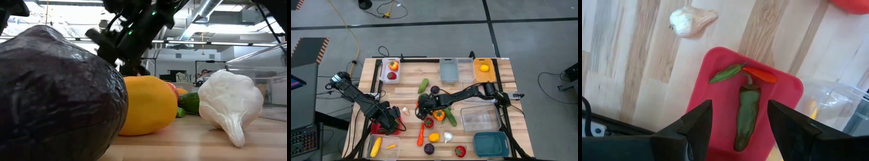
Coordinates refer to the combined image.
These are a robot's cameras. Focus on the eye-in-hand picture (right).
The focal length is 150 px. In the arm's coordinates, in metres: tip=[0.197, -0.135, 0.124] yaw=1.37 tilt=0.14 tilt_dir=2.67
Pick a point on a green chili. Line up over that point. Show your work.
Green chili: pixel (725, 73)
Where the gripper would land: (730, 77)
Error right in the image ≈ -0.010 m
Error up in the image ≈ 0.007 m
Image right, in the arm's axes = (cos(yaw), sin(yaw)) = (cos(1.37), sin(1.37)) = (0.199, 0.980)
Image up, in the arm's axes = (-sin(yaw), cos(yaw)) = (-0.980, 0.199)
Move = error right · image right + error up · image up = -0.010 · (0.199, 0.980) + 0.007 · (-0.980, 0.199) = (-0.009, -0.008) m
New position = tip + move = (0.197, -0.135) + (-0.009, -0.008) = (0.188, -0.143) m
Distance to move = √((-0.009)² + (-0.008)²) = 0.012 m
Already lined up (within 0.02 m)? 0.012 < 0.02, so yes
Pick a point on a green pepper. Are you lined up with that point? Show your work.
Green pepper: pixel (747, 116)
Where the gripper would land: (730, 77)
Error right in the image ≈ 0.024 m
Error up in the image ≈ -0.055 m
Image right, in the arm's axes = (cos(yaw), sin(yaw)) = (cos(1.37), sin(1.37)) = (0.199, 0.980)
Image up, in the arm's axes = (-sin(yaw), cos(yaw)) = (-0.980, 0.199)
Move = error right · image right + error up · image up = 0.024 · (0.199, 0.980) + (-0.055) · (-0.980, 0.199) = (0.059, 0.013) m
New position = tip + move = (0.197, -0.135) + (0.059, 0.013) = (0.256, -0.122) m
Distance to move = √(0.059² + 0.013²) = 0.060 m
Lined up (within 0.02 m)? 0.060 ≥ 0.02, so no
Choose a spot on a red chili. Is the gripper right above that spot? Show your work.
Red chili: pixel (759, 74)
Where the gripper would land: (730, 77)
Error right in the image ≈ 0.045 m
Error up in the image ≈ 0.005 m
Image right, in the arm's axes = (cos(yaw), sin(yaw)) = (cos(1.37), sin(1.37)) = (0.199, 0.980)
Image up, in the arm's axes = (-sin(yaw), cos(yaw)) = (-0.980, 0.199)
Move = error right · image right + error up · image up = 0.045 · (0.199, 0.980) + 0.005 · (-0.980, 0.199) = (0.004, 0.045) m
New position = tip + move = (0.197, -0.135) + (0.004, 0.045) = (0.201, -0.090) m
Distance to move = √(0.004² + 0.045²) = 0.045 m
Lined up (within 0.02 m)? 0.045 ≥ 0.02, so no
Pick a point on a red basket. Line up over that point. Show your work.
Red basket: pixel (721, 62)
Where the gripper would land: (730, 77)
Error right in the image ≈ -0.015 m
Error up in the image ≈ 0.023 m
Image right, in the arm's axes = (cos(yaw), sin(yaw)) = (cos(1.37), sin(1.37)) = (0.199, 0.980)
Image up, in the arm's axes = (-sin(yaw), cos(yaw)) = (-0.980, 0.199)
Move = error right · image right + error up · image up = -0.015 · (0.199, 0.980) + 0.023 · (-0.980, 0.199) = (-0.026, -0.010) m
New position = tip + move = (0.197, -0.135) + (-0.026, -0.010) = (0.171, -0.145) m
Distance to move = √((-0.026)² + (-0.010)²) = 0.028 m
Already lined up (within 0.02 m)? 0.028 ≥ 0.02, so no
